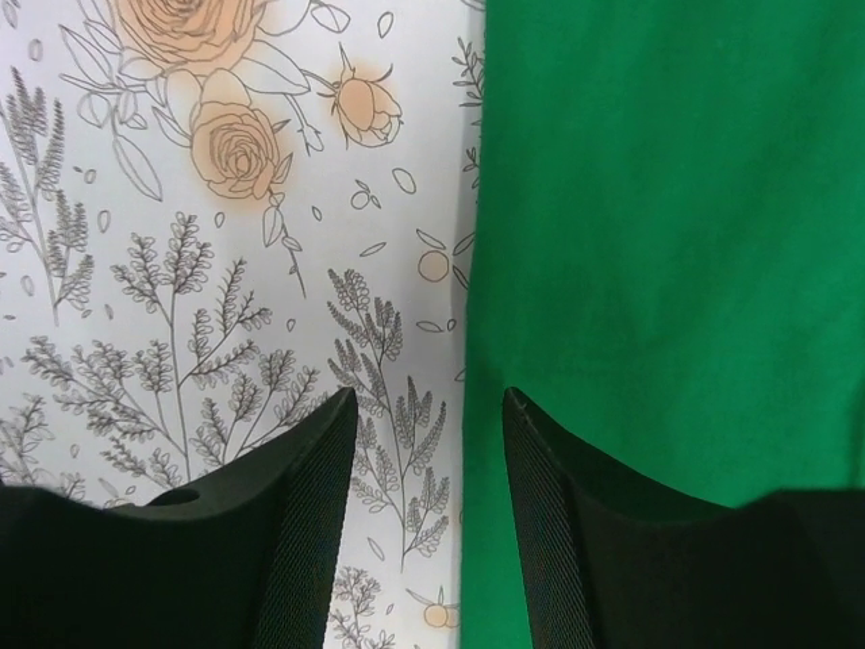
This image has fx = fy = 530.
Where along the depth axis is the green t-shirt at (662,203), counting from the camera? No need to be exact. Looks like 6 inches.
left or right of the jaws: the green t-shirt at (662,203) I'd say right.
